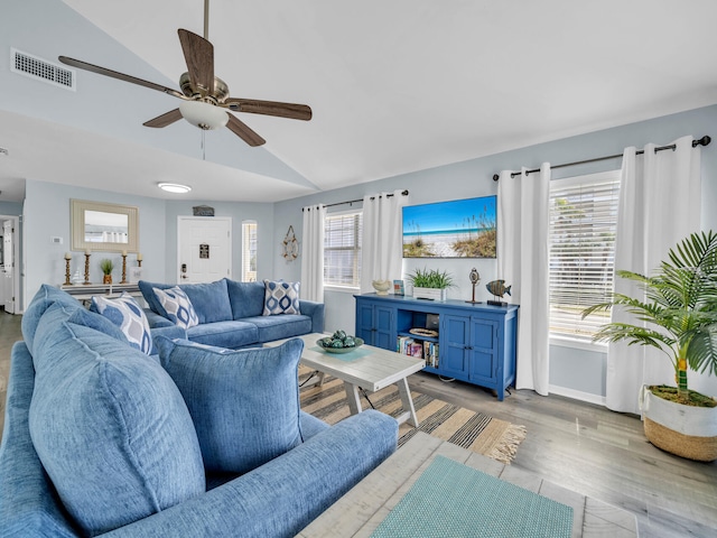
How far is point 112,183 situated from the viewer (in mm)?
4738

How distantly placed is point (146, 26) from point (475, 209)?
349 cm

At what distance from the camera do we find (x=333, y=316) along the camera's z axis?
16.6 ft

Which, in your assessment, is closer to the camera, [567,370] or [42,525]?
[42,525]

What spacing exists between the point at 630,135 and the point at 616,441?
2344 mm

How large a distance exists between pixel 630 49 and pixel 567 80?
36 centimetres

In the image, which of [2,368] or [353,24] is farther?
[2,368]

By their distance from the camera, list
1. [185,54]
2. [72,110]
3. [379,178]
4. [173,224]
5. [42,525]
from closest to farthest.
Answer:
[42,525] < [185,54] < [72,110] < [379,178] < [173,224]

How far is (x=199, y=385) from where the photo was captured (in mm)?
949

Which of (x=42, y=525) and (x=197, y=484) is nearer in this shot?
(x=42, y=525)

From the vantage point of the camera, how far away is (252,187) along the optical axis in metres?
4.90

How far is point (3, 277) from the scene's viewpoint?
700cm

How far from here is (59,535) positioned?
53 centimetres

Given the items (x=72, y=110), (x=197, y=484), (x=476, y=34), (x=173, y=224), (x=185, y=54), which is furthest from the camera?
(x=173, y=224)

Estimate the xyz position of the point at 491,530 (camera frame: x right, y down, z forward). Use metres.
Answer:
(0.28, 0.55, 0.68)

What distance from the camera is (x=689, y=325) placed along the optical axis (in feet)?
6.56

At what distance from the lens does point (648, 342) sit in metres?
2.21

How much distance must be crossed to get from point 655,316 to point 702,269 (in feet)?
1.26

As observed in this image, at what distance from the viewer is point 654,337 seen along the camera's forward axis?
2.21 meters

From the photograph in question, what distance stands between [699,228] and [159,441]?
10.9 ft

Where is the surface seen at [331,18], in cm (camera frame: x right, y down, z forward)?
(-20, -179, 231)

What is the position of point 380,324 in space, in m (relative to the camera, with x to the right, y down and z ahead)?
(0.25, 0.64, 3.71)

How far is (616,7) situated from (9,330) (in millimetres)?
7838
